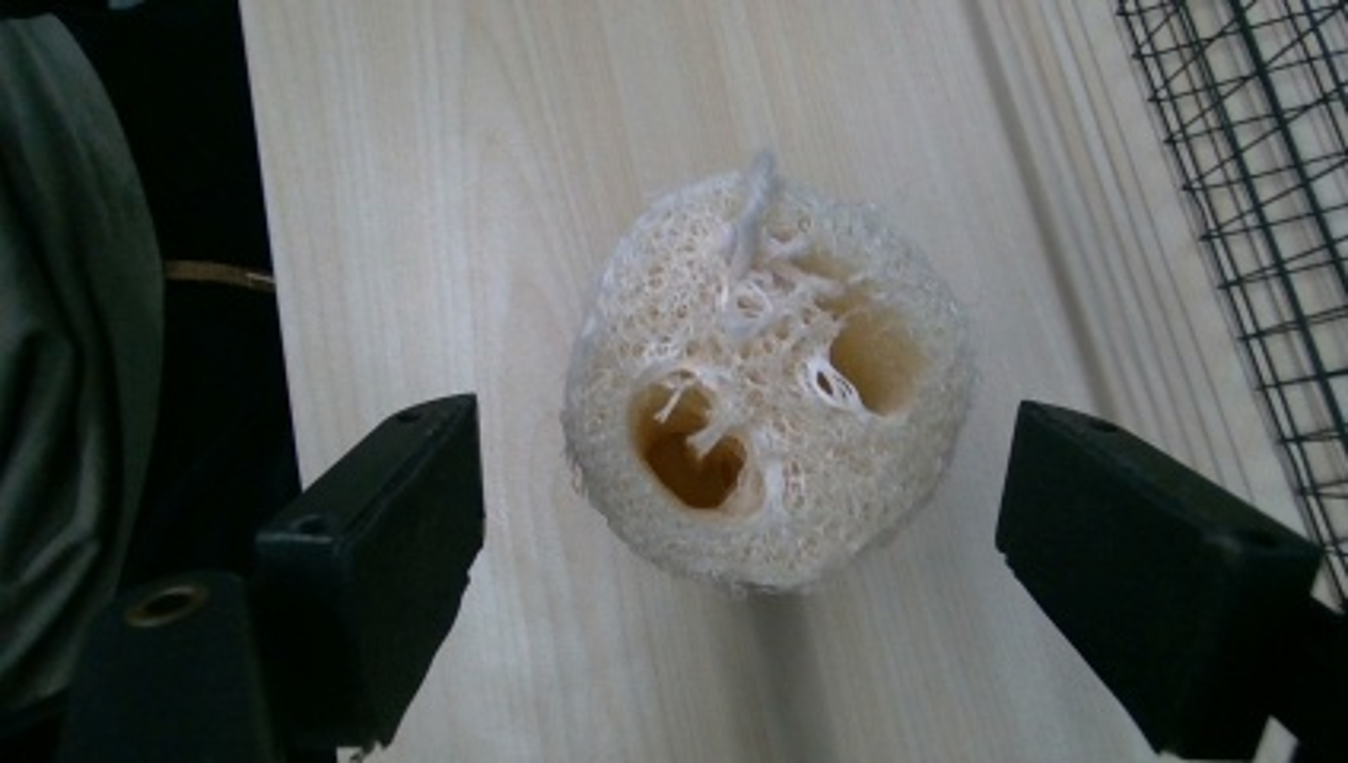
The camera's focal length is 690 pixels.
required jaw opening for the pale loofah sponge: 57 mm
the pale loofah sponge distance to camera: 100 mm
